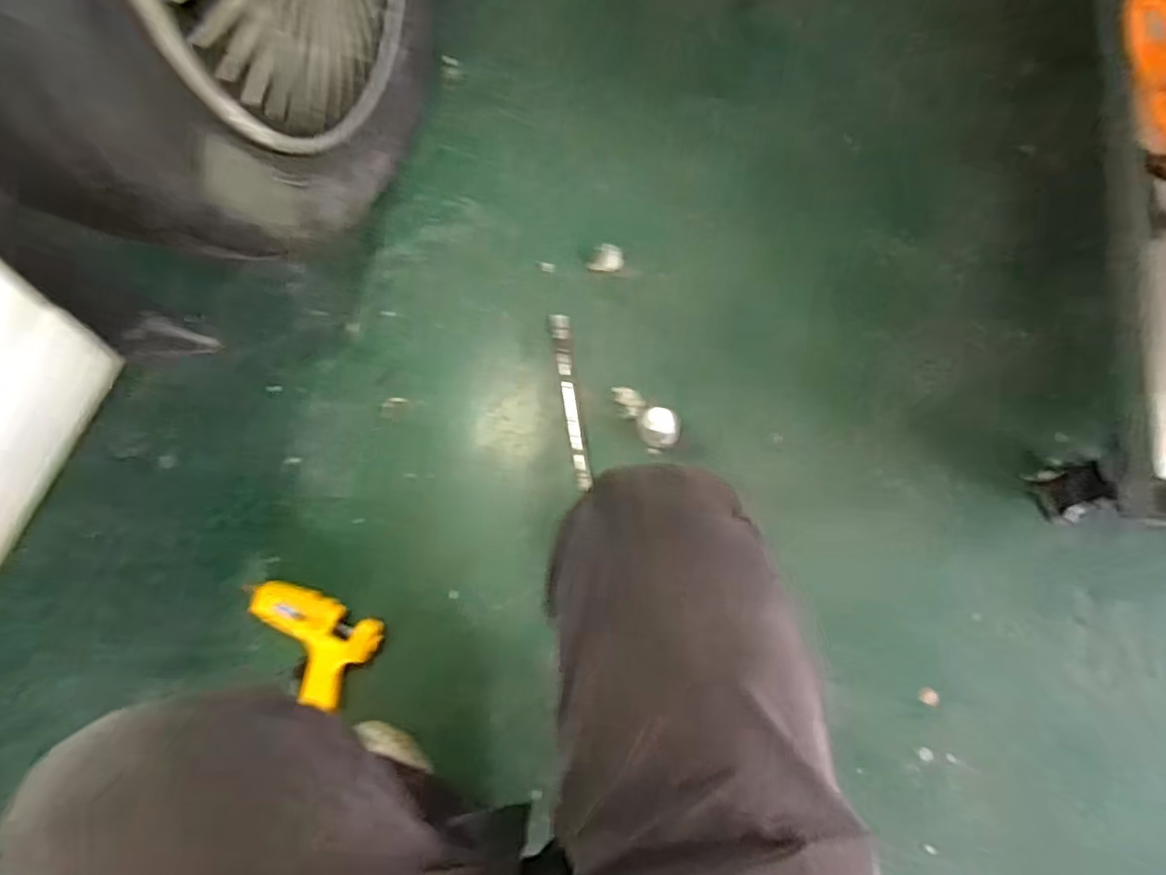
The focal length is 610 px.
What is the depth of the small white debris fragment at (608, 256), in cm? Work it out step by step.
Edge pixels: (586, 264), (624, 264)
Real size ≈ 5.0 cm
Size in pixels = 624 − 586 = 38 px
Distance from the camera = focal length × real size / size in pixels = 610 × 5.0 / 38 = 80.3 cm
